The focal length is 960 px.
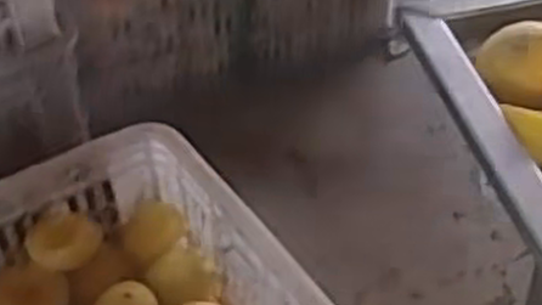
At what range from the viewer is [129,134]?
0.890 m

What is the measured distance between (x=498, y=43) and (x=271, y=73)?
2.342 feet

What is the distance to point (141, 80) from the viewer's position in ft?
4.275

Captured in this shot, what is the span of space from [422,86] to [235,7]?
28.6 centimetres

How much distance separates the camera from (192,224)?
35.88 inches

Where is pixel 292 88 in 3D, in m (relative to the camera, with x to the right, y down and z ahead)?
(0.030, -0.091, 1.357)

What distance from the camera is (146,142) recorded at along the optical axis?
895mm

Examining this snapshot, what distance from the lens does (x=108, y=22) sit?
1215 millimetres

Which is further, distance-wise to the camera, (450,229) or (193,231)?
(450,229)

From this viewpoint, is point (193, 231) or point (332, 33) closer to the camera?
point (193, 231)

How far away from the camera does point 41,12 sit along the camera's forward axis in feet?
3.186

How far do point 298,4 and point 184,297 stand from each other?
59.3cm

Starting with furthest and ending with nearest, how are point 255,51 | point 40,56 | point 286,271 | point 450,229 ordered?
1. point 255,51
2. point 450,229
3. point 40,56
4. point 286,271

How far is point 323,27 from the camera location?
1.373 m

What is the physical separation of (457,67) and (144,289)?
0.363 meters

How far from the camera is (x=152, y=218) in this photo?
3.111 ft

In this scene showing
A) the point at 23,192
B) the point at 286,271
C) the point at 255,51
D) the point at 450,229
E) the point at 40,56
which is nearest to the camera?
the point at 286,271

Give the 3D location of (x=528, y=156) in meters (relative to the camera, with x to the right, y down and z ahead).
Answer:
(0.163, 0.002, 0.606)

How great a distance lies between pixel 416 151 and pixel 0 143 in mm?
538

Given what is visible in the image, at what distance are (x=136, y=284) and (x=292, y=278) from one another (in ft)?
0.578

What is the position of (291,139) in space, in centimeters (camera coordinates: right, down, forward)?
(2.7, -1.8, 130.9)

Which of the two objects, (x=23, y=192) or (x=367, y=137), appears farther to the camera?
(x=367, y=137)

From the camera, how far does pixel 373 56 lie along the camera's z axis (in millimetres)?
1411
